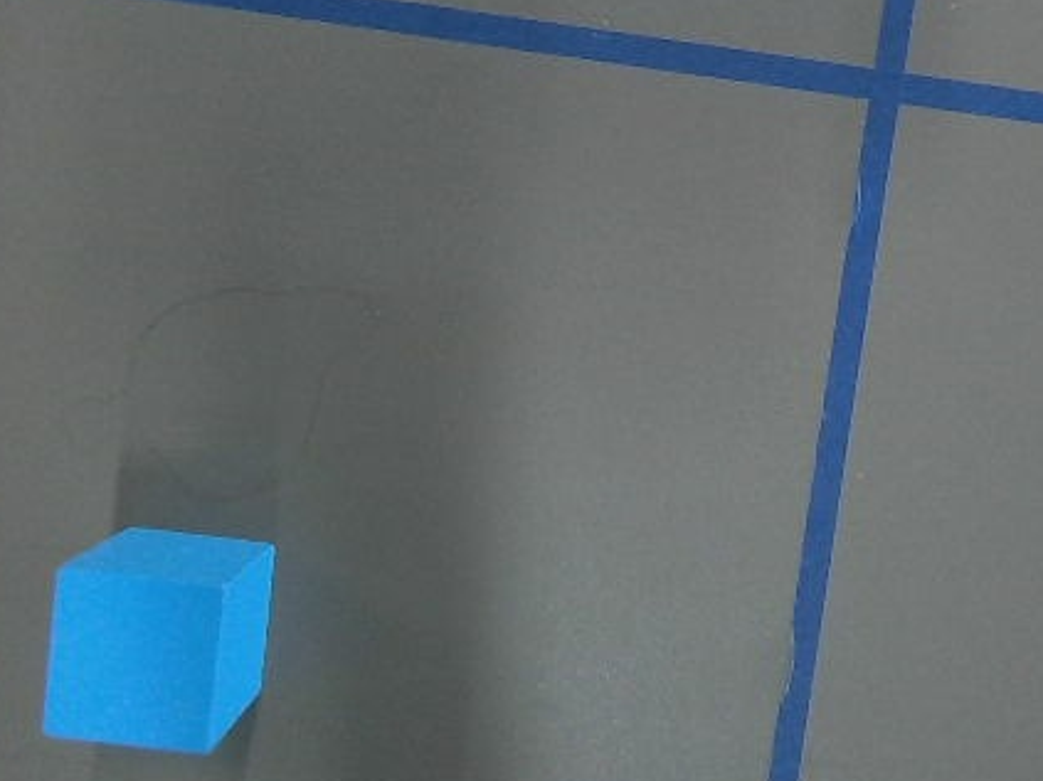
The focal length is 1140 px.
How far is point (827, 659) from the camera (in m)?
0.381
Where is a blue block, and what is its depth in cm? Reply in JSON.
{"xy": [161, 609], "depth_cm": 32.5}
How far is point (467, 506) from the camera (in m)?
0.375
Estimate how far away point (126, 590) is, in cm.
32.5
